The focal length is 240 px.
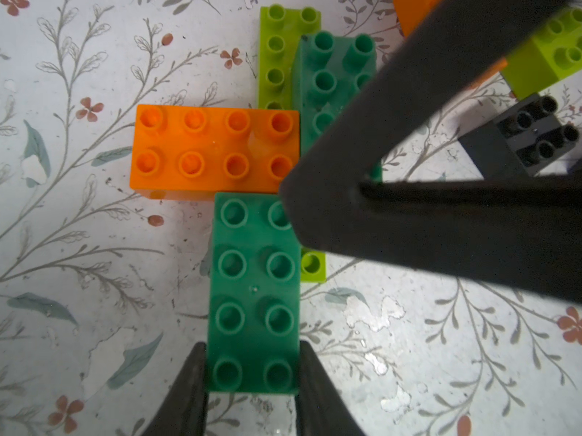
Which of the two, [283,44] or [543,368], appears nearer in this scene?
[283,44]

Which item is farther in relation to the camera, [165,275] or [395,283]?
[395,283]

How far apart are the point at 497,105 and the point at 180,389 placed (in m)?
0.20

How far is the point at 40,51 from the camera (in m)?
0.11

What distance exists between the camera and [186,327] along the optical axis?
10.8 cm

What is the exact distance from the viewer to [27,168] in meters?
0.10

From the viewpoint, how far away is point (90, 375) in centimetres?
9.8

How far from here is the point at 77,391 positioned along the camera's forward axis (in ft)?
0.32

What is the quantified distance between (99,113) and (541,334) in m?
0.24

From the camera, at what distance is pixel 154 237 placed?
0.11m

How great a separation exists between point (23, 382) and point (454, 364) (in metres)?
0.20

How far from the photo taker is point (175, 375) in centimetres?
10.4

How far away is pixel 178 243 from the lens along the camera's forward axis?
0.368 ft

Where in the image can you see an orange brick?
(214,150)

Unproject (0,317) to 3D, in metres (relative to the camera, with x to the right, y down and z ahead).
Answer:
(-0.132, 0.043, 0.093)

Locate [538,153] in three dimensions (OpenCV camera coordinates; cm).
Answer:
(10.9, -2.7, 12.7)

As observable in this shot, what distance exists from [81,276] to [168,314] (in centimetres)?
4.5
